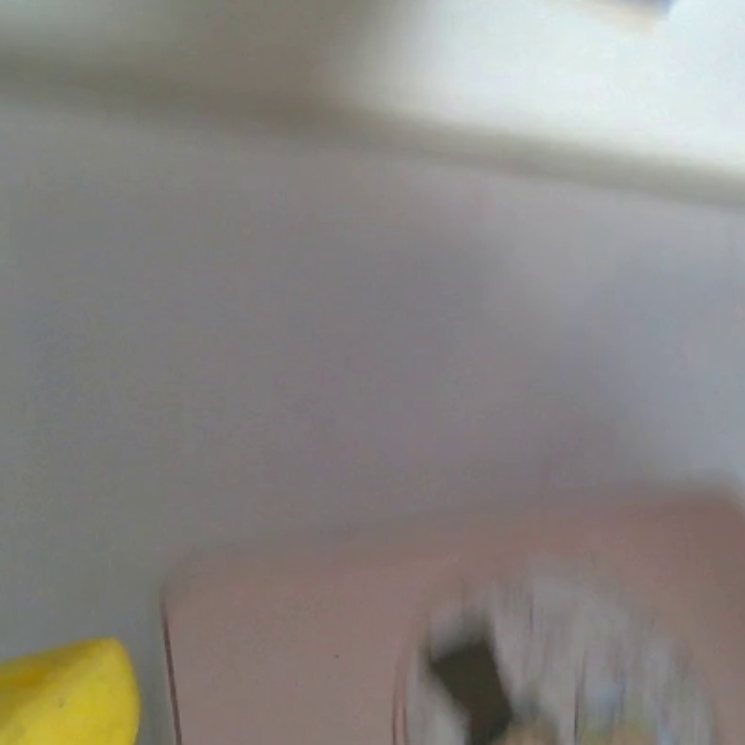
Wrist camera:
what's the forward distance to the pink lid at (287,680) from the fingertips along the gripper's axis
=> around 8.8 centimeters
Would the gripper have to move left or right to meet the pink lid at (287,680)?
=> left
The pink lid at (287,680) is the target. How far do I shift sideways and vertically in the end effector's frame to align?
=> 4.6 centimeters left, then 9.5 centimeters down
